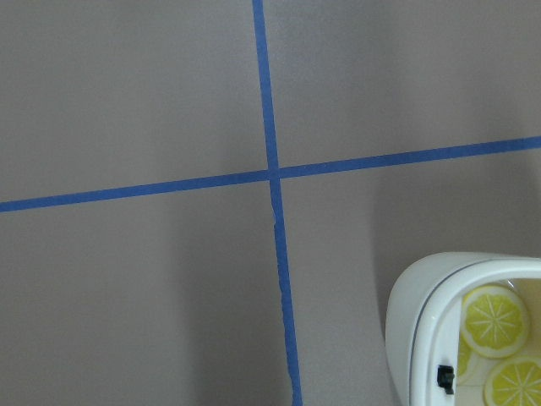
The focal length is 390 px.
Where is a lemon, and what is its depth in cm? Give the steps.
Pixel: (494, 321)
Opposite edges: (492, 357), (499, 286)
Apparent span = √((499 - 492)² + (357 - 286)²) = 71 px
Real span ≈ 5.7 cm
Distance = focal length · real span / apparent span = 390 · 5.7 / 71 = 31.3 cm
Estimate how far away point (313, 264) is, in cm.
35.3
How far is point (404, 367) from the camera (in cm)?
22.8
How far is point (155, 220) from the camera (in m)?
0.38
